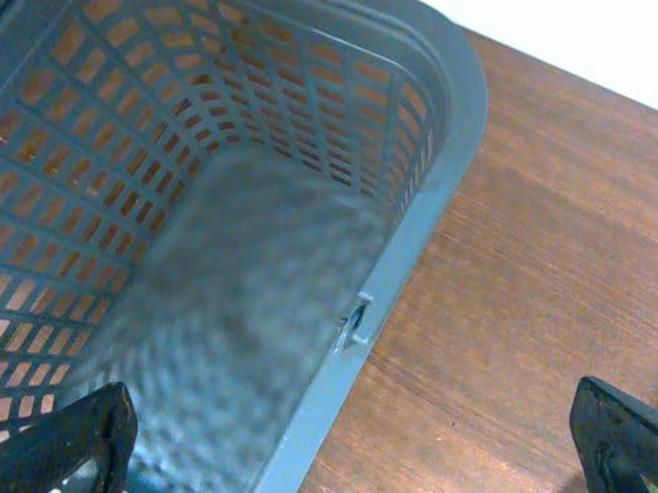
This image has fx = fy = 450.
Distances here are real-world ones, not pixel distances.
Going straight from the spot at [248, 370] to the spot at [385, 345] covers 14.4 centimeters.
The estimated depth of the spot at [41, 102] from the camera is 30.6 centimeters.
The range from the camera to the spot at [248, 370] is 45.7 centimeters.
